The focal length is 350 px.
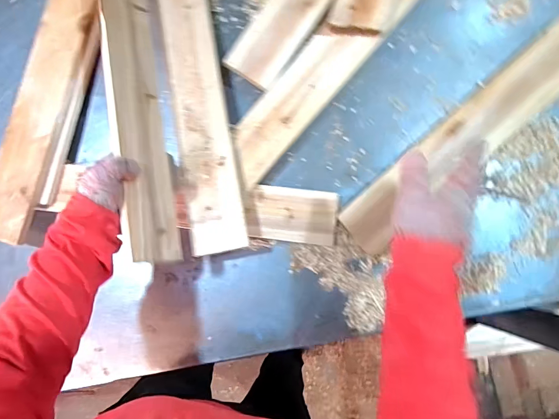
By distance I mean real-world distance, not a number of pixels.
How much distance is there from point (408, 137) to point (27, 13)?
0.668m

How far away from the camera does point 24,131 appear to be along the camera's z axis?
1.690ft

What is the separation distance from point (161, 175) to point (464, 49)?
480 millimetres

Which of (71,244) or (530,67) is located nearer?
(71,244)

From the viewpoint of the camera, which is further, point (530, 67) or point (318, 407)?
point (318, 407)

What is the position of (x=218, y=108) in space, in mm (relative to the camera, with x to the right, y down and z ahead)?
(-95, -149, 527)

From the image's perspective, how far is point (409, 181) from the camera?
385 mm

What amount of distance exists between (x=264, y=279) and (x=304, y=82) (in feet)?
0.991

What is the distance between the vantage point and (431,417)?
326 mm

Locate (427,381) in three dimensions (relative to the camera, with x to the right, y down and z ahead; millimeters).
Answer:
(136, 163, 338)

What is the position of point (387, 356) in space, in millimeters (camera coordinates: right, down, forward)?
(110, 155, 372)

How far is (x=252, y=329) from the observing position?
0.519 metres

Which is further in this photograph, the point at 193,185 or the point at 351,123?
the point at 351,123

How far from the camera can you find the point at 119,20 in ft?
1.541

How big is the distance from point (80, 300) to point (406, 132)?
491 millimetres

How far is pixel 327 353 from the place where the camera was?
1186mm

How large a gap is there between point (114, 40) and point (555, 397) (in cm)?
144.3

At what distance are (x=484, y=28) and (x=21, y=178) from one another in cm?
73.5

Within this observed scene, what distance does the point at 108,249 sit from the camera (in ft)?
1.285

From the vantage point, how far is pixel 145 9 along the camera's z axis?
20.51 inches

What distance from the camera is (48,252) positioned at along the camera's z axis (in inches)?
13.87

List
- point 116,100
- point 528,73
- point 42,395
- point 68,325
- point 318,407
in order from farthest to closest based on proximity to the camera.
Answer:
point 318,407
point 528,73
point 116,100
point 68,325
point 42,395

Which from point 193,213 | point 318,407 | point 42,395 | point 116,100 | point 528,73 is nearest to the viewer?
point 42,395
